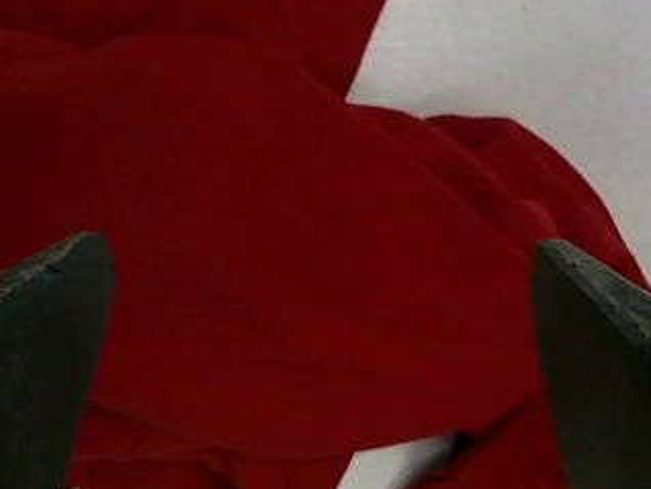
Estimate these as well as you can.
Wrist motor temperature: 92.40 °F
> What is the depth value of the shirt at pixel 179,199? Round it.
~0.26 m.
> 0.5 m: is point 606,41 farther than that from the camera?
No.
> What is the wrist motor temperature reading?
92.40 °F
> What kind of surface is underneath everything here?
It is a plain, whitish surface.
> Can you tell how far point 89,420 is from the camera? Round it.
~0.28 m.
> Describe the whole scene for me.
A piece of deep red cloth lies loosely folded and fills most of the view. Dark gripper fingers come in from the left and right edges. Parts of a pale surface show at the upper right and near the bottom.
> Please report how much more distance separates the camera from point 629,230 than from point 291,430. Round it.
~0.07 m.
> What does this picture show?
A close view of rumpled dark red fabric between two dark gripper fingers.
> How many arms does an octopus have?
An octopus has eight arms.
